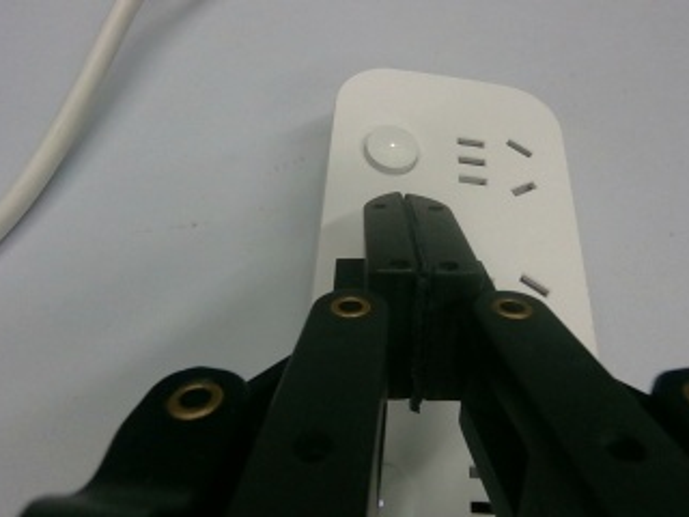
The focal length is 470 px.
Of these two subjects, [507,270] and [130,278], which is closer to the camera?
[507,270]

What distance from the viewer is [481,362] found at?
0.244ft

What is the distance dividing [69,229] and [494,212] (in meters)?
0.125

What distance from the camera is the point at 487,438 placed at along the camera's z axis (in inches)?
2.92

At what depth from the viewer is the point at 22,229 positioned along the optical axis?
14.4 cm

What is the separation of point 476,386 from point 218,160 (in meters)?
0.119

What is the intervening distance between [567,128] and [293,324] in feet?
0.434

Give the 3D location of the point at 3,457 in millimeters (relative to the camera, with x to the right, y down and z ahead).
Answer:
(-82, 48, 117)

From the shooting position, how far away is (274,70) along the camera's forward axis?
18.1cm

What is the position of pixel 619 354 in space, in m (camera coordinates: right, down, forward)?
(0.085, 0.030, 0.139)

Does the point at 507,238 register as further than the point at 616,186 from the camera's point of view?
No

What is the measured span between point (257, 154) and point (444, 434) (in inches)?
4.50

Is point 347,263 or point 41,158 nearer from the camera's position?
point 347,263

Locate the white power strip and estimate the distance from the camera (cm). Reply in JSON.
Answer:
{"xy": [558, 205], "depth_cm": 12.5}

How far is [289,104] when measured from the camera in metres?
0.174

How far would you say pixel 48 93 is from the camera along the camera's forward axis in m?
0.167

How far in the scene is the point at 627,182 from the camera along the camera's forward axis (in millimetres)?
170

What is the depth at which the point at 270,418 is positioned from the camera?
0.184 feet
